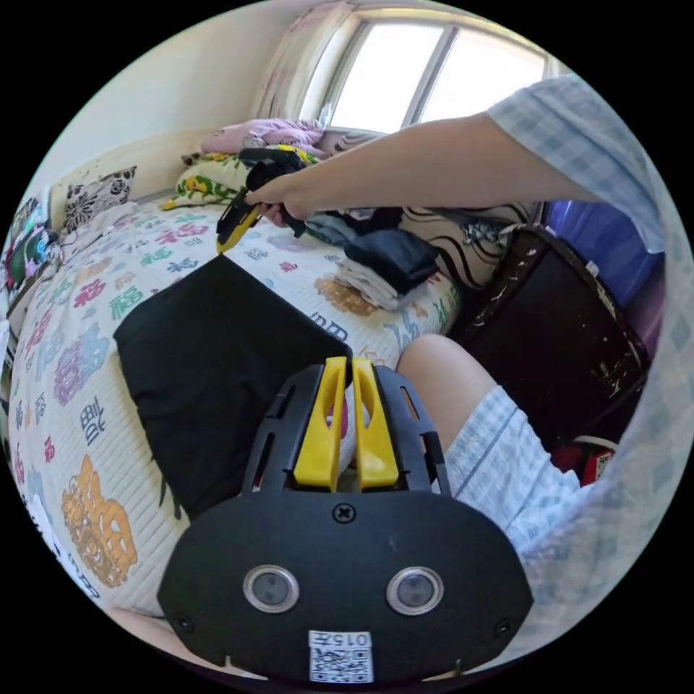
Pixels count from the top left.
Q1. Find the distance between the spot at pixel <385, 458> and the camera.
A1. The depth is 0.066 meters.

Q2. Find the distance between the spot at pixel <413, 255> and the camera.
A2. The depth is 0.454 meters.

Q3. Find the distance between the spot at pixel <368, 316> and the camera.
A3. The depth is 0.426 meters.

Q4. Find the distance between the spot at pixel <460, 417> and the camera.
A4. The depth is 0.235 meters.

